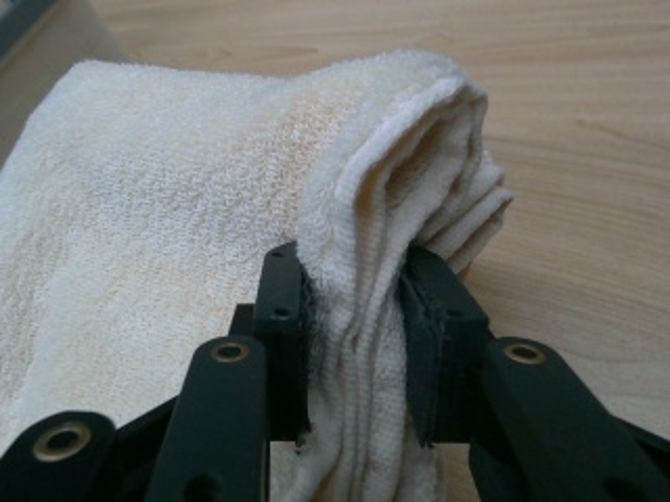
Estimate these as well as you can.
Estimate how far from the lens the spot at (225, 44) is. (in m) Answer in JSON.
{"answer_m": 0.323}
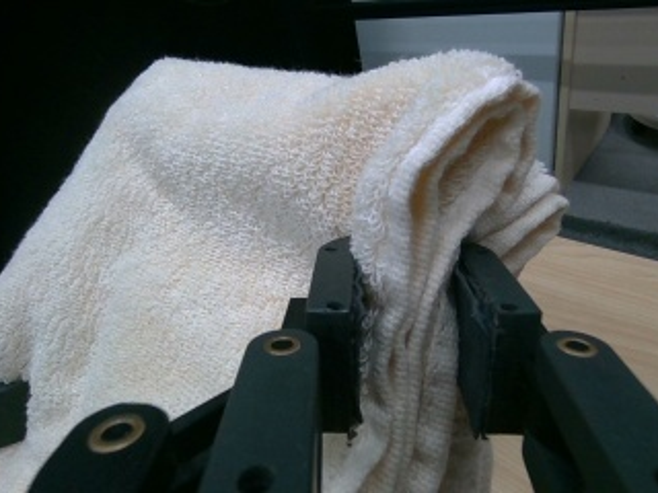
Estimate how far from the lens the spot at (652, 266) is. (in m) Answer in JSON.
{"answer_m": 0.398}
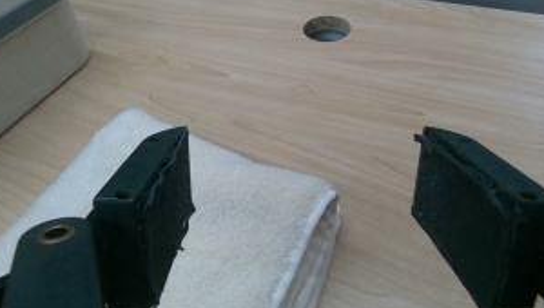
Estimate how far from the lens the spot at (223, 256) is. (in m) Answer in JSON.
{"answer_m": 0.204}
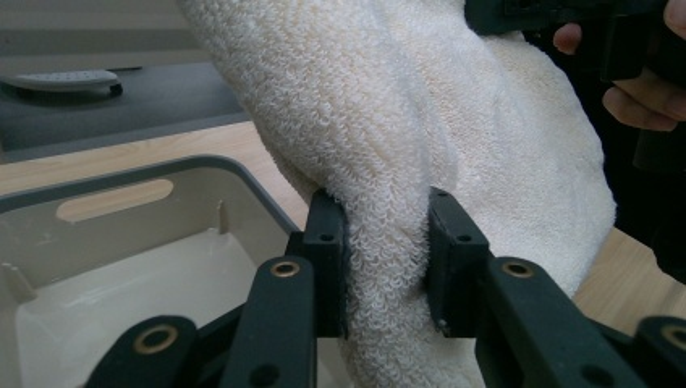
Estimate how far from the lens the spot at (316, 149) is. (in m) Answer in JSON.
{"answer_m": 0.084}
